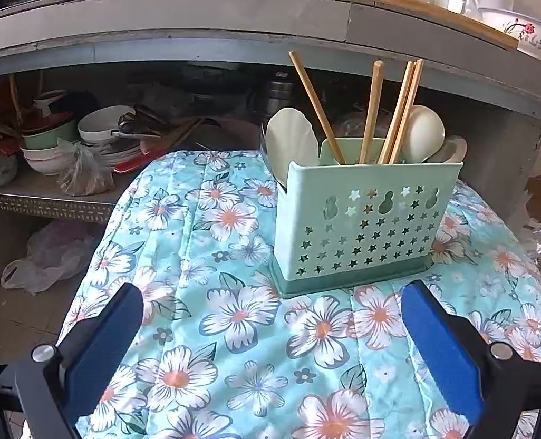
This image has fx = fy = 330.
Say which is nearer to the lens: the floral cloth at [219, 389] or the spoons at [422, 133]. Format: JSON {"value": "floral cloth"}
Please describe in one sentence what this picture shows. A pale green perforated holder filled with utensils stands on a blue floral cloth between two gripper fingers, with stacked dishes and a shelf in the background.
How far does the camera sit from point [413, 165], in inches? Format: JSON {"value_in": 10.5}
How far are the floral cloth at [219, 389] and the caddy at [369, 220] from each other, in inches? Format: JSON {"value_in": 7.8}
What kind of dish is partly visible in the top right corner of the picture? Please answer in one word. Bowl
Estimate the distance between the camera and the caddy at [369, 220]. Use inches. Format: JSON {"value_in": 11.4}
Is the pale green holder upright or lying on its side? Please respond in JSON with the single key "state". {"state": "upright"}
